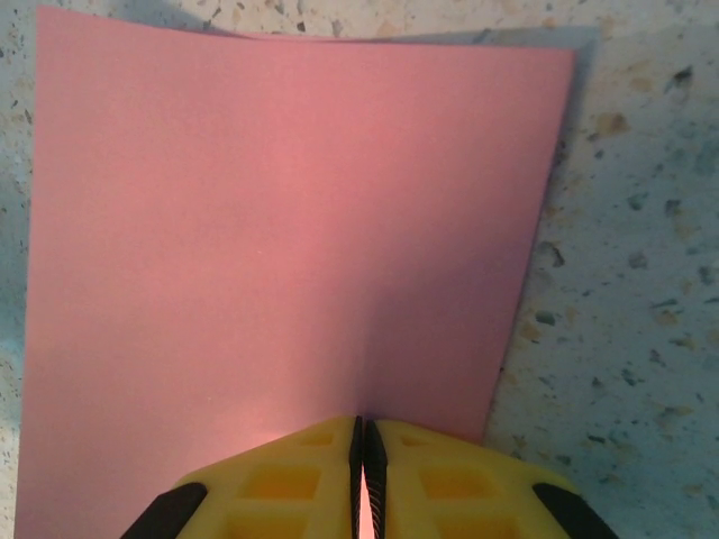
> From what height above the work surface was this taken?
7.1 centimetres
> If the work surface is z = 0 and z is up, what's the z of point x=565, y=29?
0.0 centimetres
